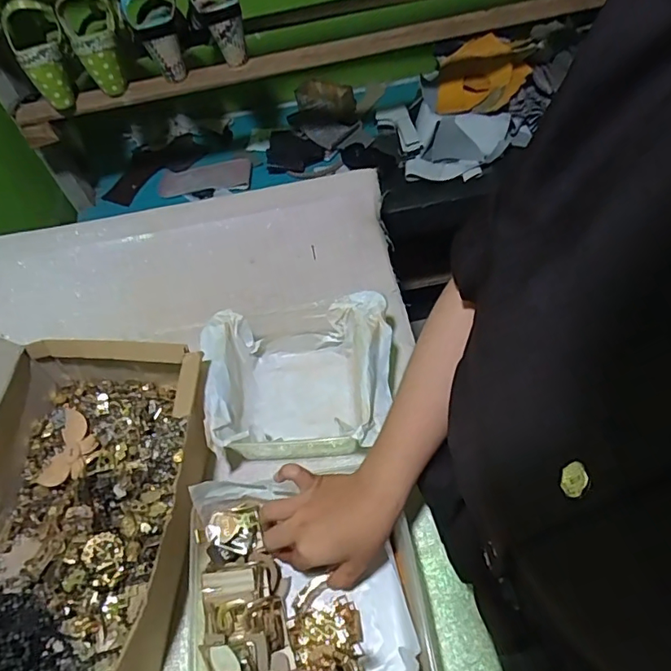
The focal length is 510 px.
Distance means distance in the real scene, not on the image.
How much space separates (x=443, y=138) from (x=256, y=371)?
60.9 centimetres

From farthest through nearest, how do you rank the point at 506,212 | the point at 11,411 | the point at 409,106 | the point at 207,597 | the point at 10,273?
the point at 409,106, the point at 10,273, the point at 11,411, the point at 207,597, the point at 506,212

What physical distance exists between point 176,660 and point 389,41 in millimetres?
873

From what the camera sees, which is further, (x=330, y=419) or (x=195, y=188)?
(x=195, y=188)

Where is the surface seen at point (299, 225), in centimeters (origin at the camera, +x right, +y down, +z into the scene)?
(-5.4, -16.3, 76.3)

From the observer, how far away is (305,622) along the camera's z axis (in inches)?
18.05

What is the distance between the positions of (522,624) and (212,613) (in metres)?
0.25

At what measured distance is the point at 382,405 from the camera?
1.748 ft

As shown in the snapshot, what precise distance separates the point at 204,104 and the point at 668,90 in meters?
1.09

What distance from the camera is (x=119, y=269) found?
2.420 ft

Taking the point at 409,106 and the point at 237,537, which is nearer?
the point at 237,537

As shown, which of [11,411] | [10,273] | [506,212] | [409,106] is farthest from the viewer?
[409,106]

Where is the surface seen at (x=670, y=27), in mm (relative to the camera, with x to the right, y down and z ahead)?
(133, -122, 203)

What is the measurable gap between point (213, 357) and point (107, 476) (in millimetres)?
161

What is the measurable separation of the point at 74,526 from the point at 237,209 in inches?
18.83

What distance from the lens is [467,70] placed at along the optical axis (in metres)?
0.97

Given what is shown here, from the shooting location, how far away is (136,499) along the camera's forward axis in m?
0.52

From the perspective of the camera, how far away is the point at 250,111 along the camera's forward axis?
1.16 metres

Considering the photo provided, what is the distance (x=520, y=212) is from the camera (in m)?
0.27

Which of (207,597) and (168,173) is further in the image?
(168,173)

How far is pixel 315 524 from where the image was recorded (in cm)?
43.7

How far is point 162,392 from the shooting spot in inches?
23.44

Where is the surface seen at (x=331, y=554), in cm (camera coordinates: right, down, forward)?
(-0.3, 18.4, 43.0)
